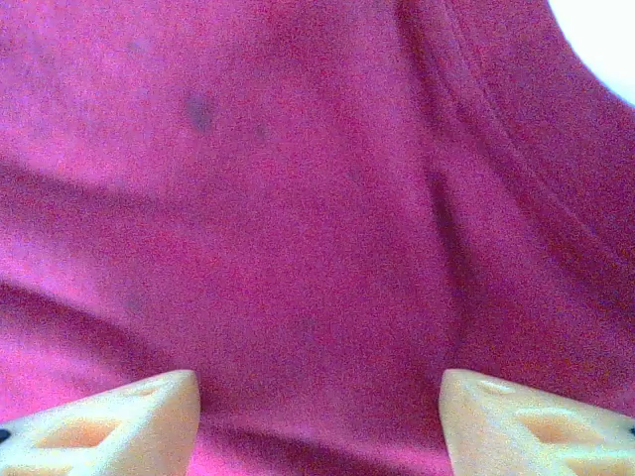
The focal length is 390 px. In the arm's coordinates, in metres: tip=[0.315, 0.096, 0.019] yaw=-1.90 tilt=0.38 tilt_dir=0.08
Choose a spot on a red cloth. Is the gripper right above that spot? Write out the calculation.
Red cloth: pixel (318, 205)
Going straight down, the gripper lands at: (323, 379)
Error right in the picture ≈ -0.002 m
Error up in the picture ≈ 0.044 m
Picture right, in the arm's axes = (cos(yaw), sin(yaw)) = (cos(-1.90), sin(-1.90)) = (-0.323, -0.946)
Picture up, in the arm's axes = (-sin(yaw), cos(yaw)) = (0.946, -0.323)
Move = error right × picture right + error up × picture up = -0.002 × (-0.323, -0.946) + 0.044 × (0.946, -0.323) = (0.042, -0.012) m
Target = tip + move = (0.315, 0.096) + (0.042, -0.012) = (0.357, 0.084) m
Distance to move = √(0.042² + (-0.012)²) = 0.044 m
Lined up (within 0.02 m)? 0.044 ≥ 0.02, so no
